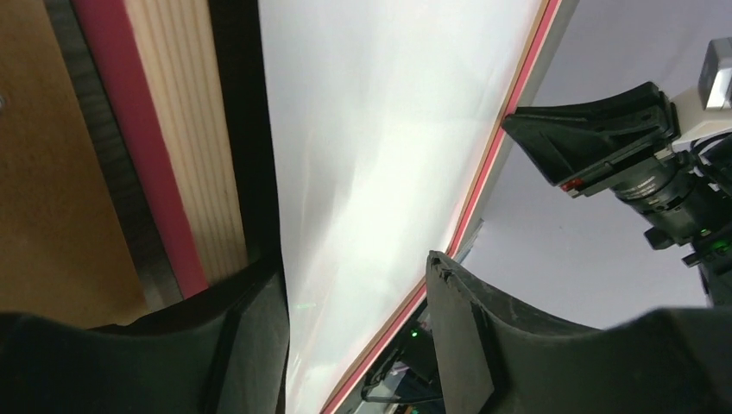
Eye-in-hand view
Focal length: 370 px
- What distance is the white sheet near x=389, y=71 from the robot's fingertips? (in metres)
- approx. 0.079 m
